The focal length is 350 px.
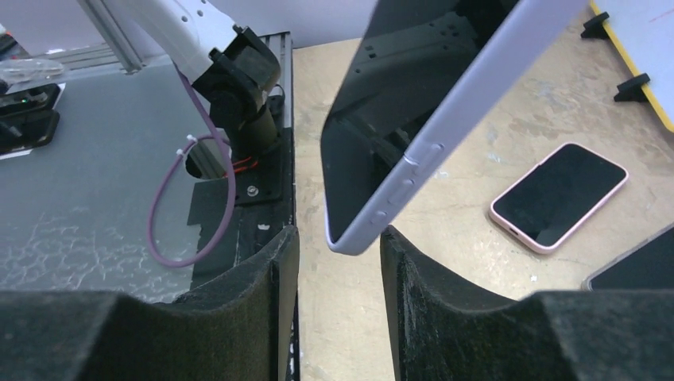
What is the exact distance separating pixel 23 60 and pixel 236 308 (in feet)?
2.844

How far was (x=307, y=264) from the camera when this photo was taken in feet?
1.208

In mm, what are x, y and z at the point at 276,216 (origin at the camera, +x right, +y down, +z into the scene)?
(-79, 23, 405)

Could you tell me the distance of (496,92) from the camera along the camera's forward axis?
0.255 ft

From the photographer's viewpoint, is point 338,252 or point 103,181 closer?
point 338,252

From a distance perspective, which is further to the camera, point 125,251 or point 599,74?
point 599,74

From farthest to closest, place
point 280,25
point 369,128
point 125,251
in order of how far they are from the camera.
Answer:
point 280,25 > point 125,251 > point 369,128

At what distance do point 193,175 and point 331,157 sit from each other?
1.172ft

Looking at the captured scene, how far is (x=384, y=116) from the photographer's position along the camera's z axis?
4.39 inches

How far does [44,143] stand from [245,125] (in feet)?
1.231

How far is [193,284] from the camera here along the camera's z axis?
0.362 metres

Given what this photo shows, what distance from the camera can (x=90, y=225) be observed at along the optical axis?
16.87 inches

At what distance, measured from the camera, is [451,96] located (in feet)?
0.262

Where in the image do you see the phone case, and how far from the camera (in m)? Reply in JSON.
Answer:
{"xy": [423, 157], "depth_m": 0.092}

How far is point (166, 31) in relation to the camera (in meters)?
0.330

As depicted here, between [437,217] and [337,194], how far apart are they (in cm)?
26.6

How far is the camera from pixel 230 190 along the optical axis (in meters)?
0.368

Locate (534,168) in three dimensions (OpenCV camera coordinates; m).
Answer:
(0.216, -0.031, 0.389)
